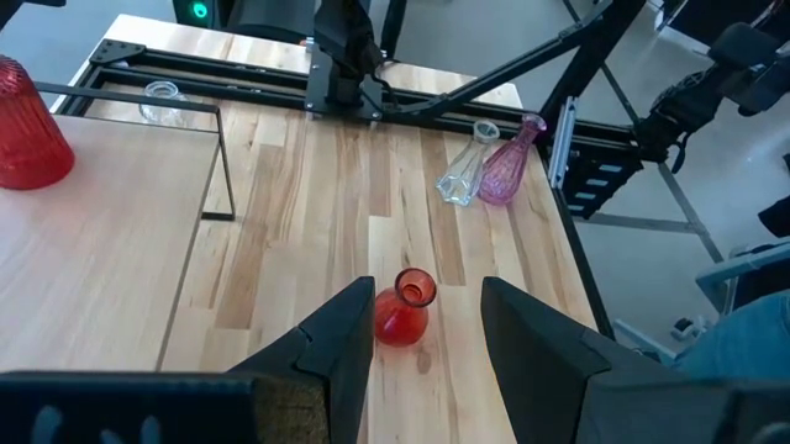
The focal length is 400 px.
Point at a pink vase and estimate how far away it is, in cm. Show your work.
Position in the image: (506, 164)
Opposite edges: (488, 203), (530, 113)
Size in pixels = sqrt((530 - 488)**2 + (203 - 113)**2) = 99 px
Actual size ~ 14.9 cm
Distance = focal length * actual size / size in pixels = 400 * 14.9 / 99 = 60.2 cm
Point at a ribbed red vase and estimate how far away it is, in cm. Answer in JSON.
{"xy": [37, 154], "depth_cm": 31.6}
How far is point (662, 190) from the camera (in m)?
2.232
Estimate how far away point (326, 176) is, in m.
0.596
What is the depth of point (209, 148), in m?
0.389
